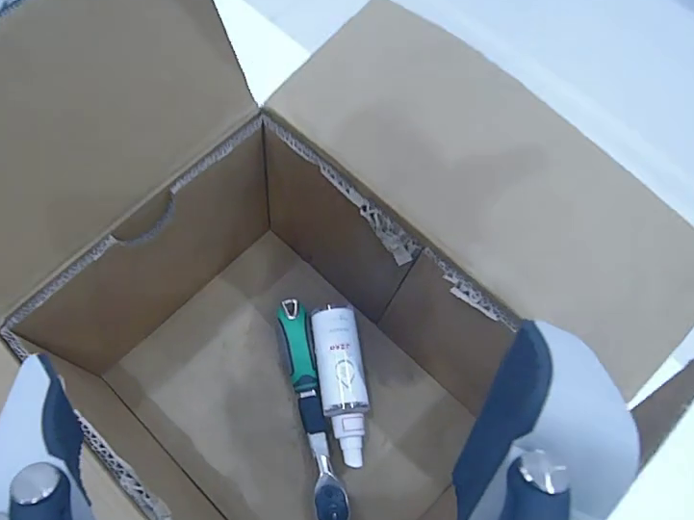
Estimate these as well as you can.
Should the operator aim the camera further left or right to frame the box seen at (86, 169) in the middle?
Left
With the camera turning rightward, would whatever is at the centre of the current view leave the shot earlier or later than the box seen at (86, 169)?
Later
